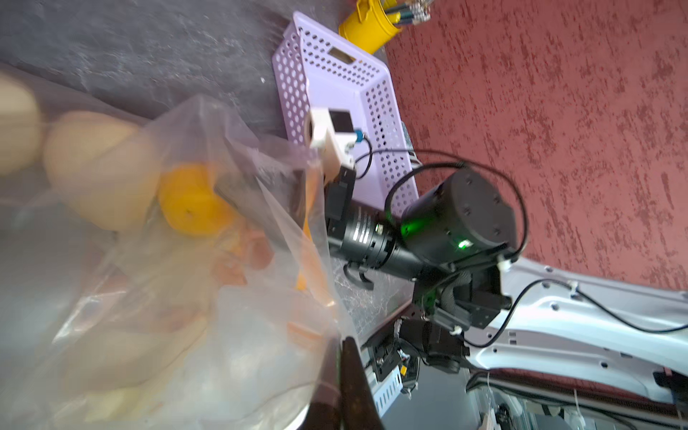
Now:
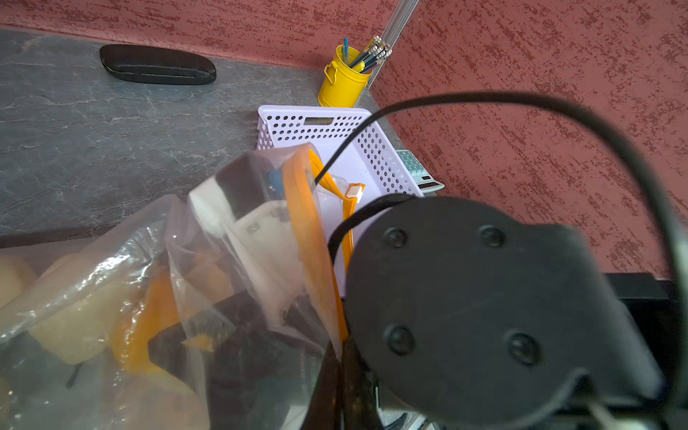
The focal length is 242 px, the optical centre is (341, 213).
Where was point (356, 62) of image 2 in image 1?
[392, 11]
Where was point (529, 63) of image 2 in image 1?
[529, 86]
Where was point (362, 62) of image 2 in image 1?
[398, 14]
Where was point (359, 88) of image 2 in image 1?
[384, 39]
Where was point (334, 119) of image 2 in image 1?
[356, 61]
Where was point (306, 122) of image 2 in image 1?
[331, 51]
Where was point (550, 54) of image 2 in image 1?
[547, 86]
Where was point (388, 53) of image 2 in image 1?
[426, 17]
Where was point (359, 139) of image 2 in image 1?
[368, 92]
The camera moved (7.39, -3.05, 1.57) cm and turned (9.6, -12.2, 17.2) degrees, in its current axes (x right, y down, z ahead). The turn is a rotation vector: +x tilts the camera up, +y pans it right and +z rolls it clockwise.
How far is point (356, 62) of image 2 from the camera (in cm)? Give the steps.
In image 1: (392, 11)
Lens distortion: small, but non-square pixels can throw off triangulation
Estimated depth ≈ 51.5 cm
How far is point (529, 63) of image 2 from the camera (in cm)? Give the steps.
In image 1: (529, 86)
Lens distortion: small, but non-square pixels can throw off triangulation
Estimated depth ≈ 50.1 cm
